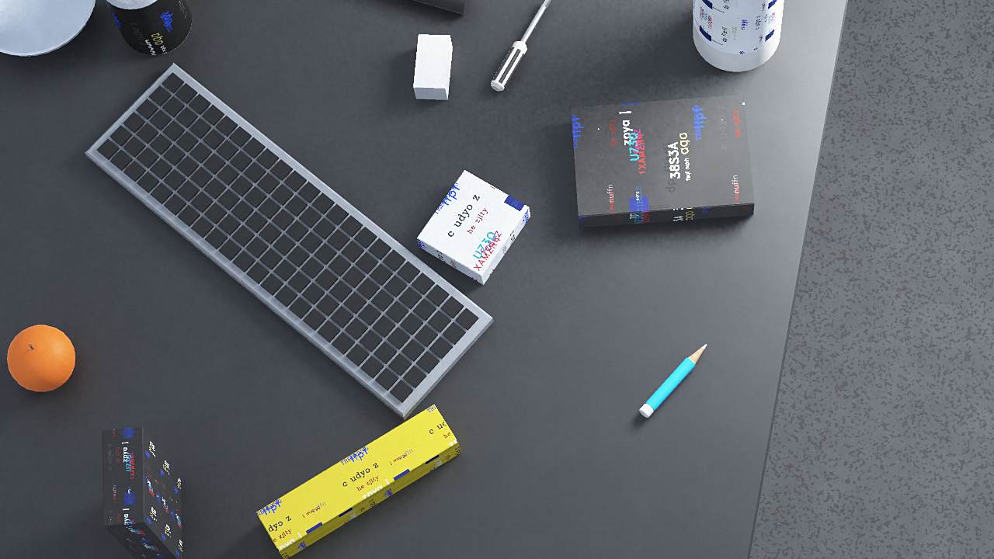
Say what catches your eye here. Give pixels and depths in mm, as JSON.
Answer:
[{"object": "keyboard", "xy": [290, 240], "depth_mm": 2165}, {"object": "marker", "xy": [671, 383], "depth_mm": 2091}]

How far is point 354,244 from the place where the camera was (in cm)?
215.9

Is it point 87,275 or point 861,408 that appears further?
point 861,408

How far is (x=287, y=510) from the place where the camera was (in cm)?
204.9

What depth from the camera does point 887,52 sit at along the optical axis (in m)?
2.99

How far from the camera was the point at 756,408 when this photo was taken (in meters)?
2.09

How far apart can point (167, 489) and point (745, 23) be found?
703 mm

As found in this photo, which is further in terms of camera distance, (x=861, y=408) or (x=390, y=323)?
(x=861, y=408)

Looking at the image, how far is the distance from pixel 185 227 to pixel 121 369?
15.4cm

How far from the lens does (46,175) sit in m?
2.23

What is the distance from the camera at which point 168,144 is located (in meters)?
2.21

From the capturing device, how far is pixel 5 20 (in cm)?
229.0

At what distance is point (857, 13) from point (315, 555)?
4.306 feet

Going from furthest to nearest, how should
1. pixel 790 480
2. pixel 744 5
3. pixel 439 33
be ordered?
1. pixel 790 480
2. pixel 439 33
3. pixel 744 5

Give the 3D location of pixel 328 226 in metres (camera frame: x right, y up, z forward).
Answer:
(-0.166, 0.052, 2.168)

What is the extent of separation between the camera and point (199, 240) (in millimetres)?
2176

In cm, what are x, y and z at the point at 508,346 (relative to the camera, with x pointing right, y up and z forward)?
(1.1, -6.5, 212.8)

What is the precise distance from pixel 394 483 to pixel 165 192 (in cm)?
38.8
